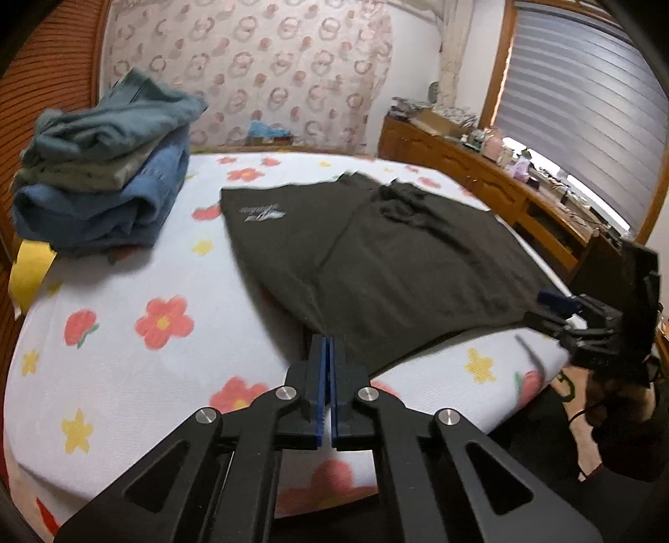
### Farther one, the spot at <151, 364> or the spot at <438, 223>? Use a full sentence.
For the spot at <151, 364> versus the spot at <438, 223>, the deeper object is the spot at <438, 223>.

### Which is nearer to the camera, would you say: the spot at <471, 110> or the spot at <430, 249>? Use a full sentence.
Of the spot at <471, 110> and the spot at <430, 249>, the camera is closer to the spot at <430, 249>.

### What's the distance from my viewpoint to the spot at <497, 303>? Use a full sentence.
The camera is separated from the spot at <497, 303> by 19.2 centimetres.

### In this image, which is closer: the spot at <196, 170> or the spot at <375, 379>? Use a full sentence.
Of the two, the spot at <196, 170> and the spot at <375, 379>, the one nearest the camera is the spot at <375, 379>.

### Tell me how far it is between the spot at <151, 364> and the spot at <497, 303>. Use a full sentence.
The distance separating the spot at <151, 364> and the spot at <497, 303> is roughly 26.1 centimetres.

